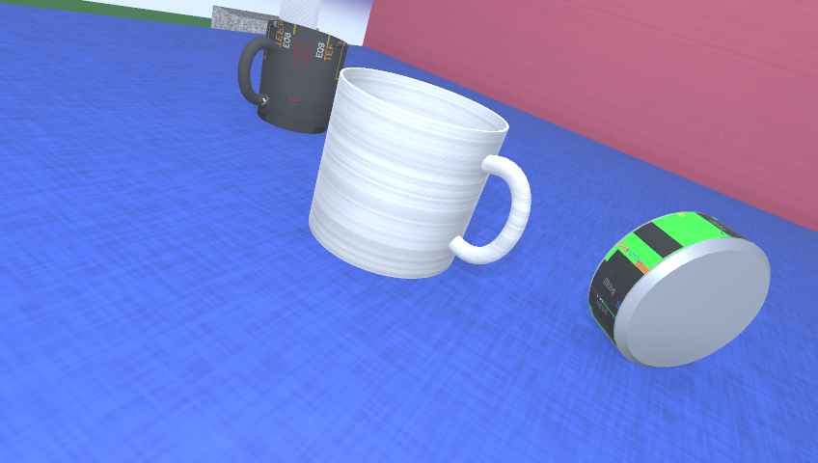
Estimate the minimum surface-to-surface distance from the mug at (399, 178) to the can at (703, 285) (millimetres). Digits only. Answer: 46
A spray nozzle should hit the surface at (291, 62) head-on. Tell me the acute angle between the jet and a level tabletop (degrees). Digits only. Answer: 1
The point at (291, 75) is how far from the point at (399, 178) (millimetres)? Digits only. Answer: 214
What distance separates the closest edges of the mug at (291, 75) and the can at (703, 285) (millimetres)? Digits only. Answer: 276
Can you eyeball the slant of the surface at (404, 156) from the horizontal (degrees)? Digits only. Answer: 90
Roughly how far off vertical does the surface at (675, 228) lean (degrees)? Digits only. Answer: 57
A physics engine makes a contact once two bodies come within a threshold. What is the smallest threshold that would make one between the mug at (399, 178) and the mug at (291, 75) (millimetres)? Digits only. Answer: 119
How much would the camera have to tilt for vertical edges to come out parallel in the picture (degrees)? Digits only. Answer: 27
